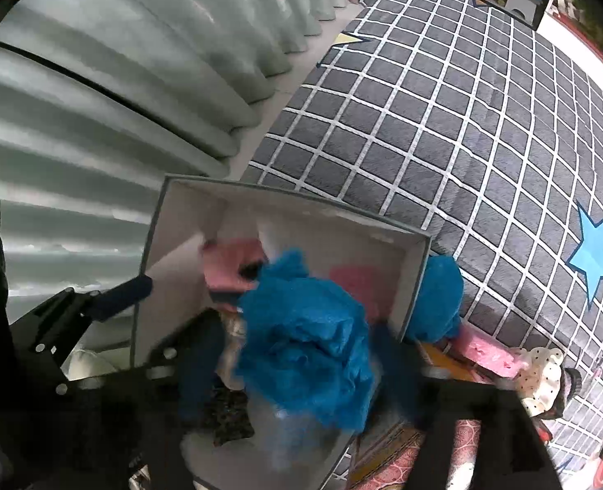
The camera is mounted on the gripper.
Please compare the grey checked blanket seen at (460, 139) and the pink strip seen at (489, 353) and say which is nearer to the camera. The pink strip.
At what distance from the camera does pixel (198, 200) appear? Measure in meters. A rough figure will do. 0.23 m.
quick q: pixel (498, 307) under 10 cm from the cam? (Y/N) N.
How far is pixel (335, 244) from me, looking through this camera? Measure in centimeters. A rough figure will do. 23 cm.
